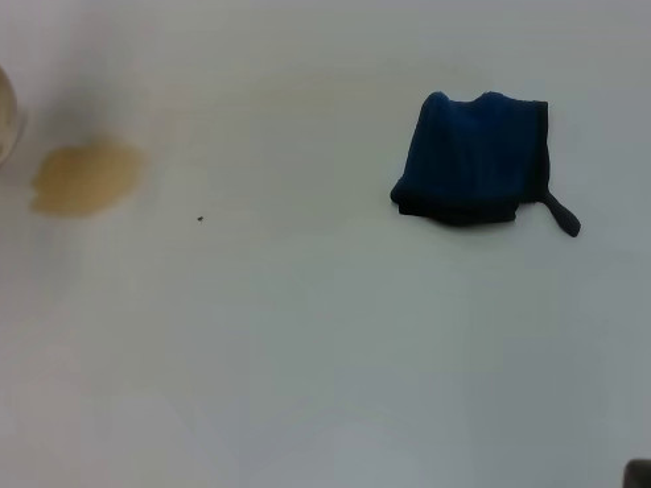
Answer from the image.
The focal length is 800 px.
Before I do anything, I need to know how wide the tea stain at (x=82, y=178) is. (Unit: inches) 3.1 in
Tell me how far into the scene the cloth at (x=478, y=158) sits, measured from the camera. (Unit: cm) 60.0 cm
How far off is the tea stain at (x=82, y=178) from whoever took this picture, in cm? 60.8 cm
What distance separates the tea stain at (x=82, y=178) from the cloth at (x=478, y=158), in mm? 298 mm
